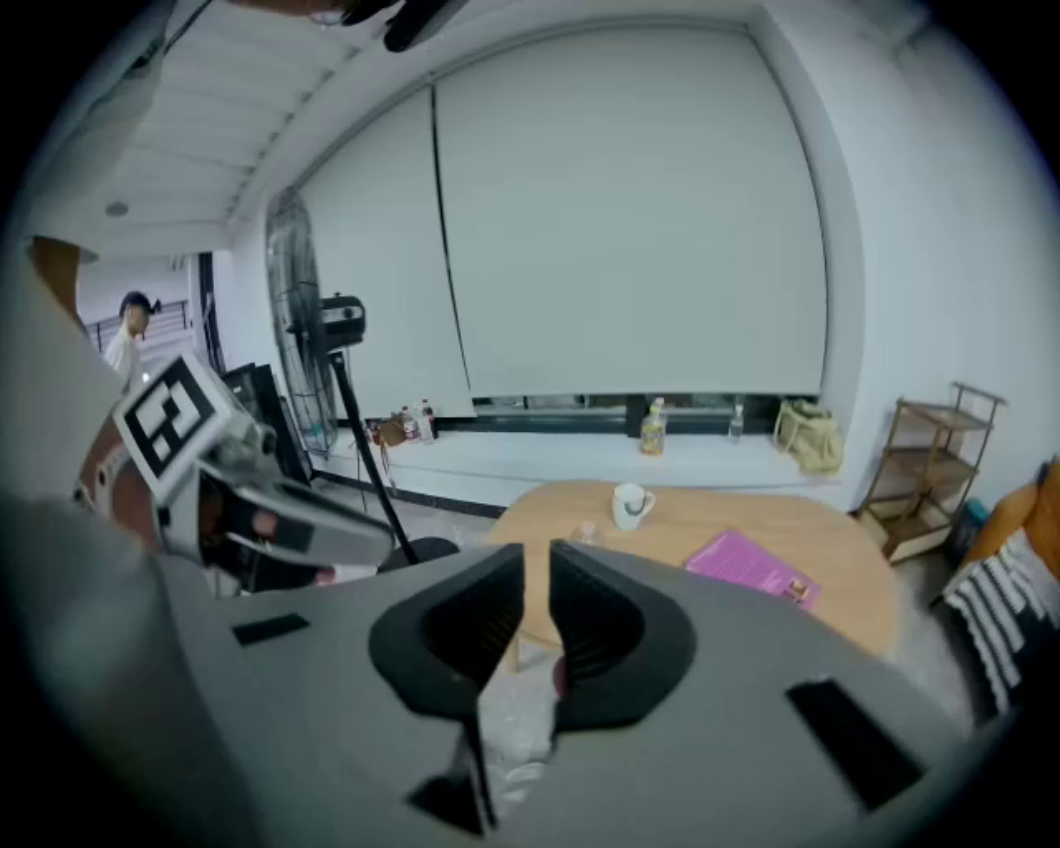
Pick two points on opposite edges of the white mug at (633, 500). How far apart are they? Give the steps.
Actual size ~ 10.5 cm
Edge pixels: (633, 484), (633, 529)
Apparent size = 529 - 484 = 45 px
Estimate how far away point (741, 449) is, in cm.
92.3
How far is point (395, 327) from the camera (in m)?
1.31
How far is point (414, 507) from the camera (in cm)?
146.7
